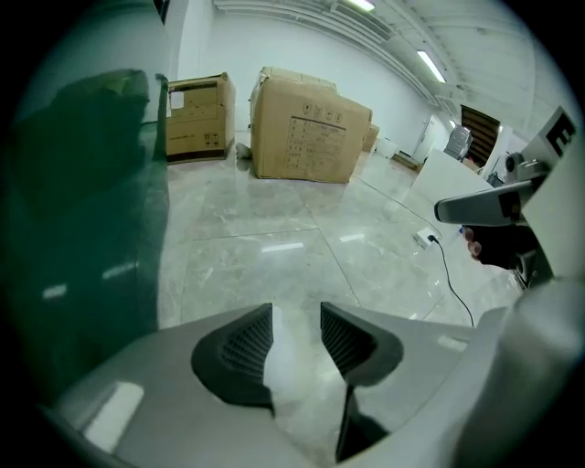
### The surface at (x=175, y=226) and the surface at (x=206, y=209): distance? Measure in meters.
0.121 m

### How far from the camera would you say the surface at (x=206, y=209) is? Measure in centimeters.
44.3 cm

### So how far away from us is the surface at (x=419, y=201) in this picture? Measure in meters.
1.009 m

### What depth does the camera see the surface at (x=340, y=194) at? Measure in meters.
0.698 m

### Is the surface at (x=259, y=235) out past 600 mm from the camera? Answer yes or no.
No

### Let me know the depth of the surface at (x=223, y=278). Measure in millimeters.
295 mm

